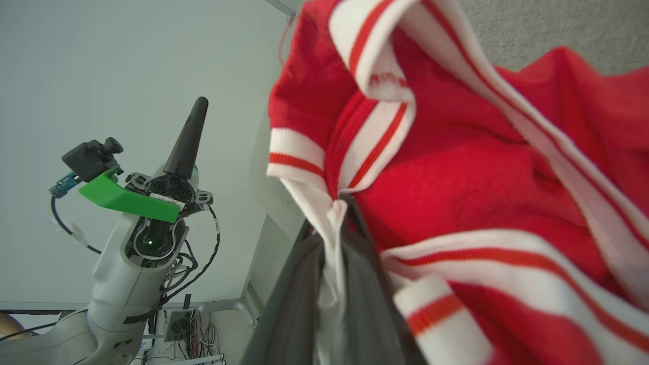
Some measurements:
Compute the depth of the spot at [148, 216] in camera coordinates. Use a full sentence.
Relative to the camera, the spot at [148, 216] sits at a depth of 27.2 cm.
Compute the depth of the spot at [167, 250] in camera coordinates. Use a full sentence.
Relative to the camera, the spot at [167, 250] sits at a depth of 30.2 cm.
Compute the depth of the spot at [106, 190] in camera coordinates. Use a full sentence.
Relative to the camera, the spot at [106, 190] sits at a depth of 25.3 cm.
